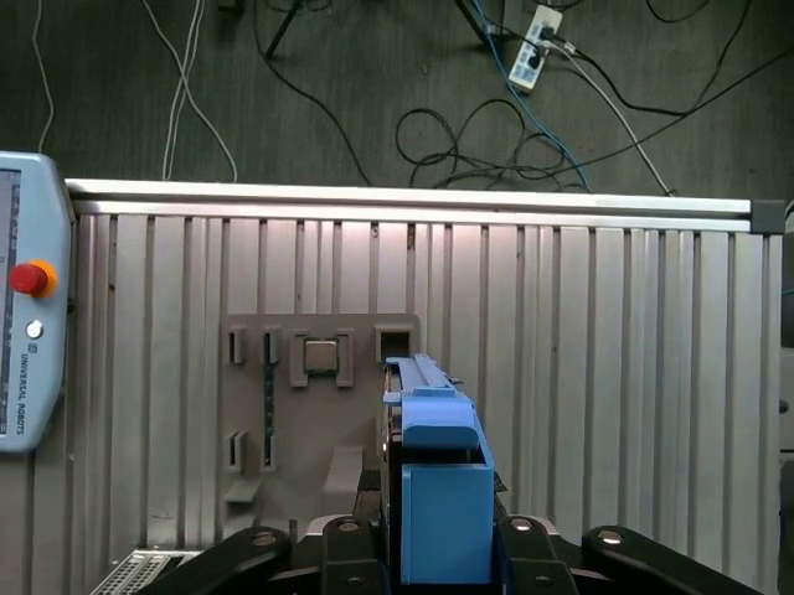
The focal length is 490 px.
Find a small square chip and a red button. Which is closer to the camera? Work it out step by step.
Small square chip: pixel (320, 357), depth: about 51.0 cm
Red button: pixel (26, 279), depth: about 46.0 cm
Comparison: 46.0 < 51.0
Closer to the camera: red button
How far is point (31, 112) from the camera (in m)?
1.356
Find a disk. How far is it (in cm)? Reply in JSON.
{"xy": [438, 501], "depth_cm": 11.0}
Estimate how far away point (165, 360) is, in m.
0.523
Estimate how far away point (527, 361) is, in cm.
53.9
